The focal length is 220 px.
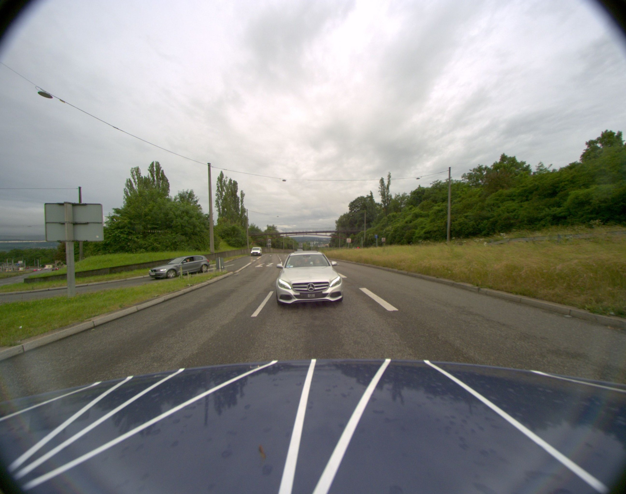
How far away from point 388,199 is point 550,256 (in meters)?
70.4

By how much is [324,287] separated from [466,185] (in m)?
52.7

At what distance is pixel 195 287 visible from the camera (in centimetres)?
944

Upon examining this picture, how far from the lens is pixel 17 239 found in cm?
4946

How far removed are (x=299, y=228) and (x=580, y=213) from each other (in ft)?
218

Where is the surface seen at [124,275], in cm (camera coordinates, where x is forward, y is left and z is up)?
(1723, 1490, -202)

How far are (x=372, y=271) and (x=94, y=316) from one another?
13144 mm

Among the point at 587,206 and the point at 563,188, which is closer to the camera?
the point at 587,206

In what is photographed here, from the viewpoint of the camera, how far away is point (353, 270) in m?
15.1

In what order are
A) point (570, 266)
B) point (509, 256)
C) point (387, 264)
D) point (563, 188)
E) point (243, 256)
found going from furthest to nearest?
point (243, 256)
point (563, 188)
point (387, 264)
point (509, 256)
point (570, 266)

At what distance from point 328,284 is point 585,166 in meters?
32.5

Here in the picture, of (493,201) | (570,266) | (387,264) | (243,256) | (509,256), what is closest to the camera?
(570,266)

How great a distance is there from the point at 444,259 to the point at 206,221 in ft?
101

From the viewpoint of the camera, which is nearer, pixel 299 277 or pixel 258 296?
pixel 299 277

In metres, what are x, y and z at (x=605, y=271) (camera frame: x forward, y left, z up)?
(4.71, -6.24, -0.48)

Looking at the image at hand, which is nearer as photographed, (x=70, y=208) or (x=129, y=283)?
(x=70, y=208)

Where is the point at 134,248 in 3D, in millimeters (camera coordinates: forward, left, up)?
(25079, 20475, 151)

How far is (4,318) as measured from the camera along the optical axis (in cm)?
569

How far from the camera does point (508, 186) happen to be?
29.6 meters

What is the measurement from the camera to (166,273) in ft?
47.6

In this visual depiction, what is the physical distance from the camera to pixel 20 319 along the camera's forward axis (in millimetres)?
5466

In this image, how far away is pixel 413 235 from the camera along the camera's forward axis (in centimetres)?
4160

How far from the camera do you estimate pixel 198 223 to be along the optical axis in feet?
95.9
